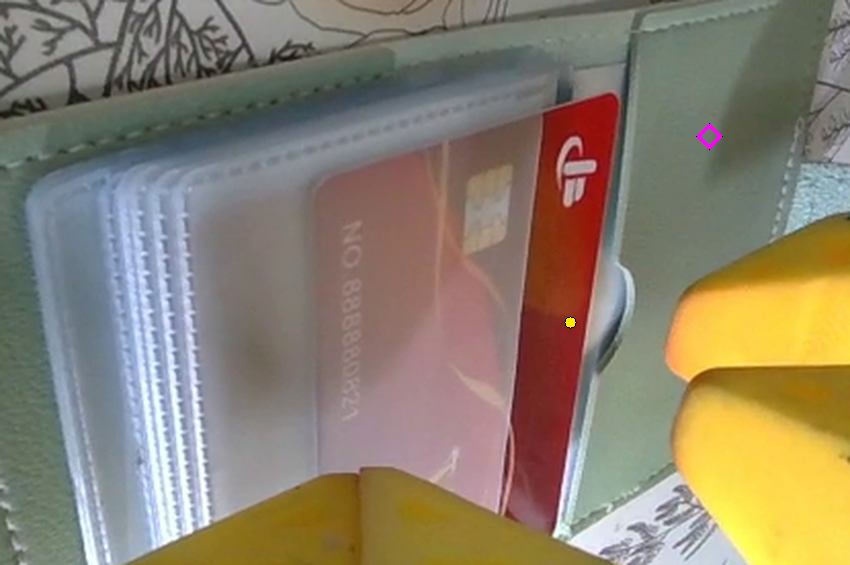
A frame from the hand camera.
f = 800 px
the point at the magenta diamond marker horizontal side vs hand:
right
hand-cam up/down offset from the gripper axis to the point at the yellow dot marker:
up: 0.2cm
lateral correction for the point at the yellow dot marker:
right
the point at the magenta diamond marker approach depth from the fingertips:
7.1cm
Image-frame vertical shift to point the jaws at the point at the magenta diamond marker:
up
